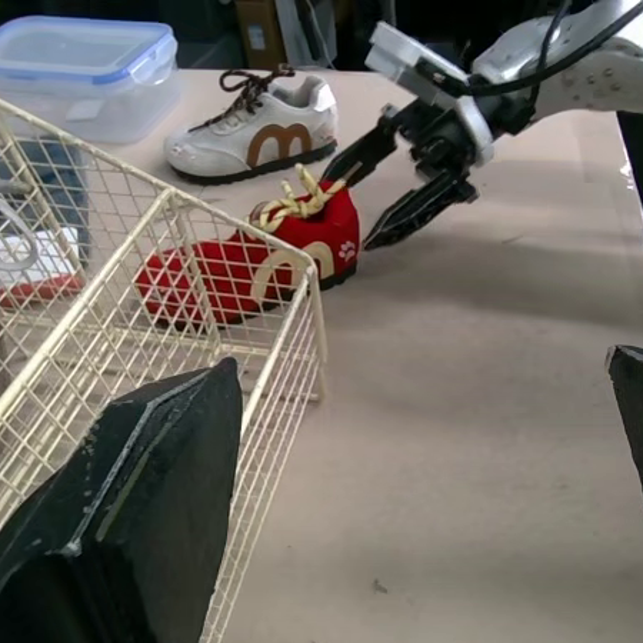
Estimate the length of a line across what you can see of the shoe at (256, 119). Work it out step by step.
Physical size ≈ 16.9 cm
Edge pixels: (167, 142), (334, 100)
Apparent size = √((334 - 167)² + (142 - 100)²) = 172 px
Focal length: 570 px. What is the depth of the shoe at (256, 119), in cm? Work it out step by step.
Depth = focal length · physical size / apparent size = 570 · 16.9 / 172 = 56.0 cm
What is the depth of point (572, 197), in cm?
48.0
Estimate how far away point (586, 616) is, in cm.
25.2
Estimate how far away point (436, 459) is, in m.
0.315
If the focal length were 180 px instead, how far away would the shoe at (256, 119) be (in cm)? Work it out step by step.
Depth = focal length · physical size / apparent size = 180 · 16.9 / 172 = 17.7 cm
